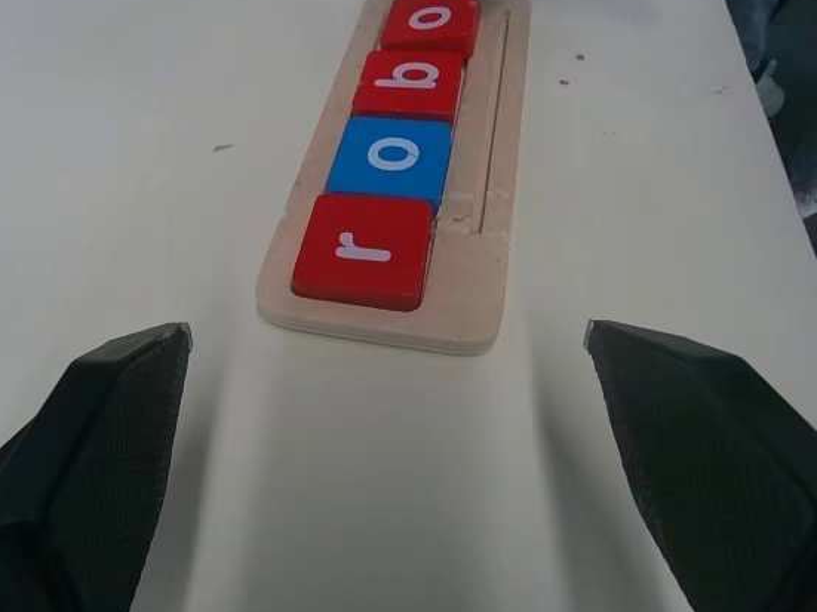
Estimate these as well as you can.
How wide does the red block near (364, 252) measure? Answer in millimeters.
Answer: 30mm
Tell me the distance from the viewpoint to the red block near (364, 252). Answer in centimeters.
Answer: 14.0cm
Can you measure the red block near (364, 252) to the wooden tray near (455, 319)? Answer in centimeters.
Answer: 2.7cm
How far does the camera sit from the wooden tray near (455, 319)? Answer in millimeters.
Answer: 133mm
